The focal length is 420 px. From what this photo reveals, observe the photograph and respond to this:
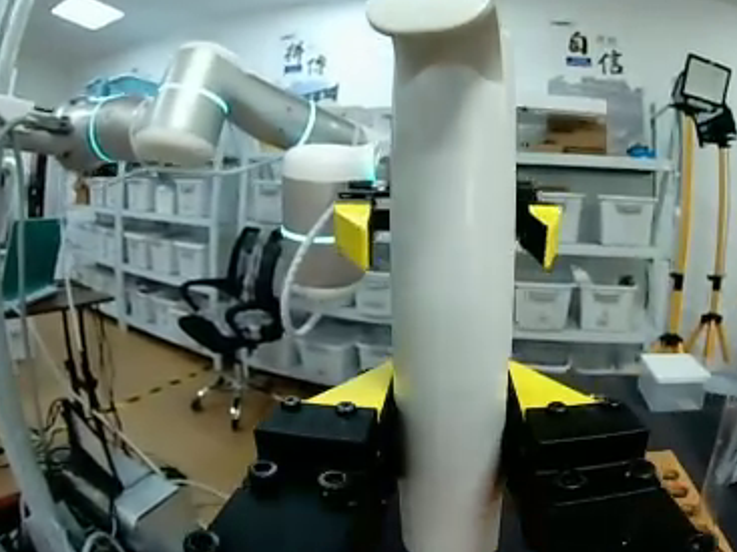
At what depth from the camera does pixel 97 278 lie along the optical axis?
10.881 feet

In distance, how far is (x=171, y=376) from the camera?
2432 millimetres

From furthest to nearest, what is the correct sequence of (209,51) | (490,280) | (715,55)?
(715,55) → (209,51) → (490,280)

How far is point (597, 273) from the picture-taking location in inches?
82.42

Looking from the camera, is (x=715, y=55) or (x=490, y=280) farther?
(x=715, y=55)

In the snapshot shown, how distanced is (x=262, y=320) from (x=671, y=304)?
1940 millimetres

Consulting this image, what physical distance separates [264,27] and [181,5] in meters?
0.822

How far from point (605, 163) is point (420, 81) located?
1.964m

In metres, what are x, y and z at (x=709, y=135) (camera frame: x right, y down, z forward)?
(1.716, -0.672, 1.549)

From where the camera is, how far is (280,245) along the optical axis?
2042 millimetres

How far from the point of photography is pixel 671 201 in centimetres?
174.6

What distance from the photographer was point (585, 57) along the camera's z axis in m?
2.049

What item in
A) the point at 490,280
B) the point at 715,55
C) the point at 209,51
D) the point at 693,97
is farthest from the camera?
the point at 715,55

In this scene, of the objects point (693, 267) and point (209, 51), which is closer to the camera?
point (209, 51)

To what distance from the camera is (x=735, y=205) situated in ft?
5.859

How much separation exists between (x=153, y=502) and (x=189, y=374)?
1736 mm

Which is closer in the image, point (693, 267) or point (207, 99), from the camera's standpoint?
point (207, 99)

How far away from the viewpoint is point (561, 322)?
1816mm

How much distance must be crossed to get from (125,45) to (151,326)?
3.019m

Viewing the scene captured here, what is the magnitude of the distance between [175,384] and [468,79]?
2.655 m

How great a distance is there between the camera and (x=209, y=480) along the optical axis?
1.492 meters

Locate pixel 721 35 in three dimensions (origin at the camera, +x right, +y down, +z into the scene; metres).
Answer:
(2.188, -1.480, 1.645)

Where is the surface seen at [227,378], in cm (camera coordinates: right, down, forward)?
(-83.3, 60.8, 234.4)
